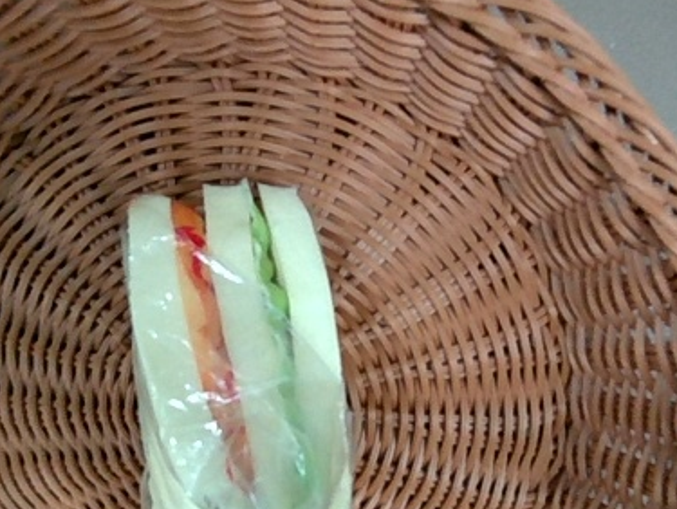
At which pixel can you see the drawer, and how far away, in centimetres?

Not in this picture

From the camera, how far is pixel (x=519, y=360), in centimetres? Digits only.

22.4

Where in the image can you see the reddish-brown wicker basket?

(x=538, y=291)

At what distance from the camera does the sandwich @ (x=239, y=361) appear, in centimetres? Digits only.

17.0

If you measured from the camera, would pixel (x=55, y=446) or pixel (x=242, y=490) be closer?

pixel (x=242, y=490)

